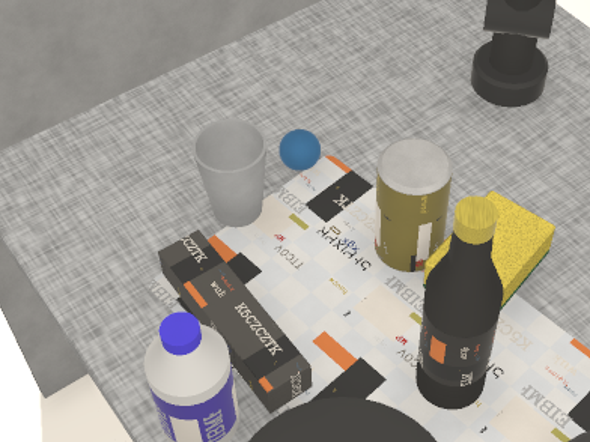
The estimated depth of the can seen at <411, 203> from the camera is 0.86 m.
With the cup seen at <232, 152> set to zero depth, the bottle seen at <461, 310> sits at -0.24 m.
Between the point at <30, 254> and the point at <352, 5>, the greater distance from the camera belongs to the point at <352, 5>.
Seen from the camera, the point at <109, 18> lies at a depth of 1.17 m.
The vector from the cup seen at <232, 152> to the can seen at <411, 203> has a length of 0.21 m.
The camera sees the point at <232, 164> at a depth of 0.99 m.
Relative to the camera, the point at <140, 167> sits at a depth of 1.04 m.
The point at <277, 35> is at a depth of 1.16 m.
